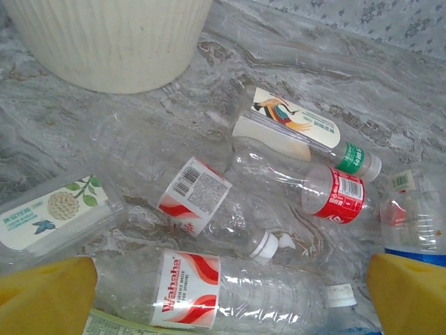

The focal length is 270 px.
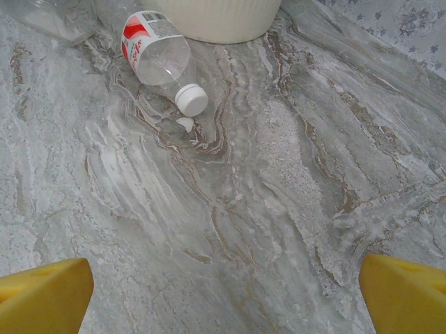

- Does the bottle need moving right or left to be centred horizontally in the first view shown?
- left
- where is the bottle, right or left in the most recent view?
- left
